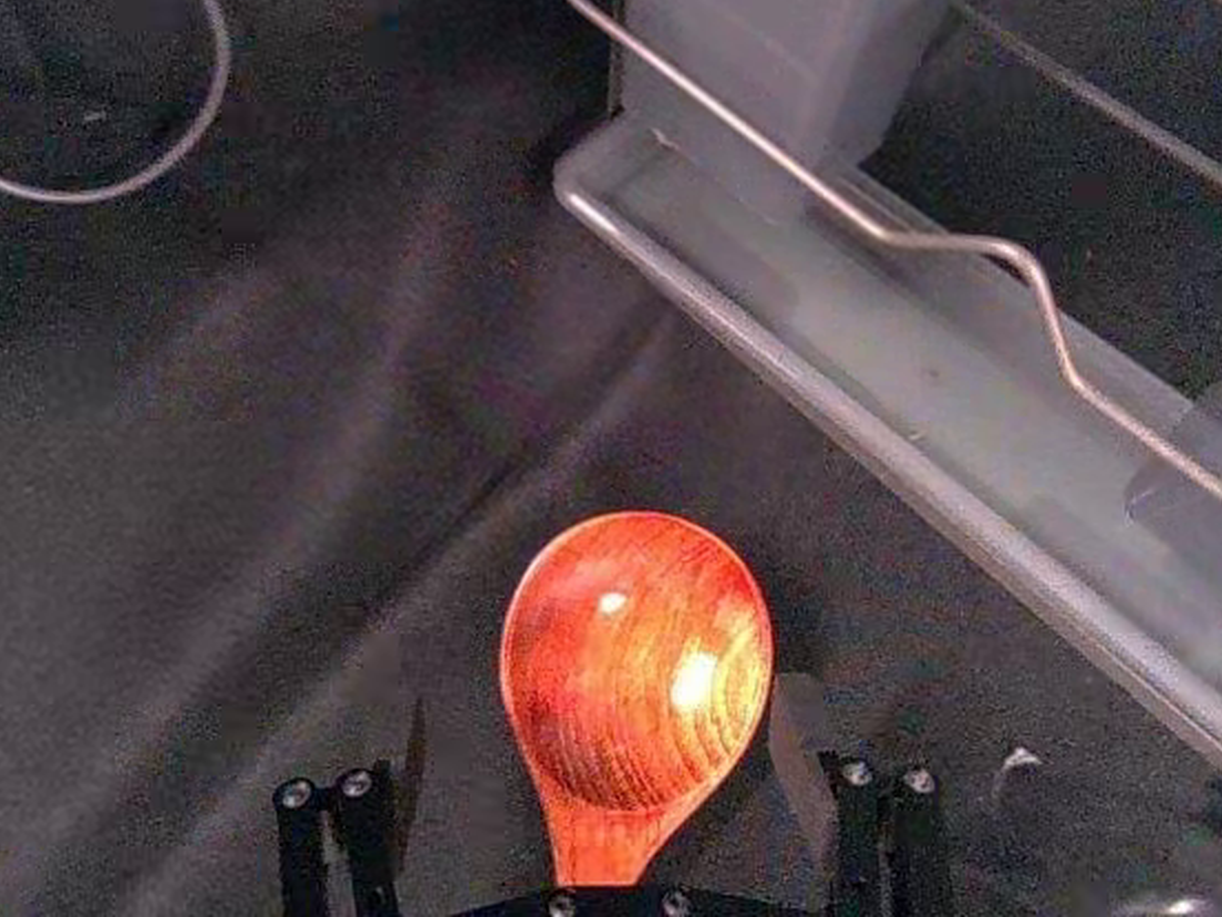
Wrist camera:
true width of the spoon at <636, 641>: 2.4 inches
